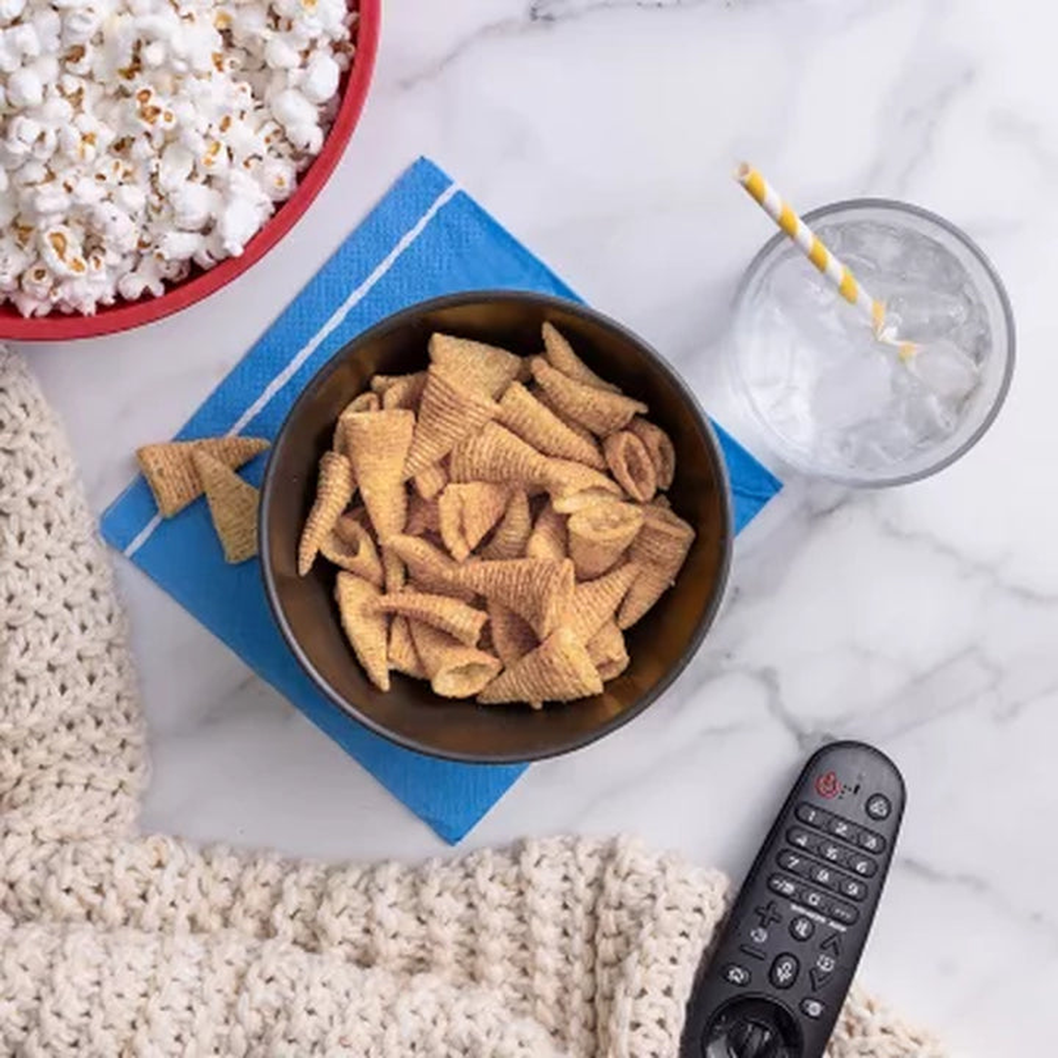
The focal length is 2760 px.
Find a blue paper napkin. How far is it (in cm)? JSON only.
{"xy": [260, 400], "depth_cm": 92.3}
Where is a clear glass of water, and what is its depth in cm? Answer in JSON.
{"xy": [860, 372], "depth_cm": 90.2}
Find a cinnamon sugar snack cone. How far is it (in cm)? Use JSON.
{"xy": [182, 470], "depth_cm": 91.7}
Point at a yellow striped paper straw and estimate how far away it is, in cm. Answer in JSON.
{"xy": [820, 256], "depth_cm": 83.6}
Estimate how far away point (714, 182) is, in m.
0.918
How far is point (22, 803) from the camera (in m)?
0.930
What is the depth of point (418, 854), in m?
0.931
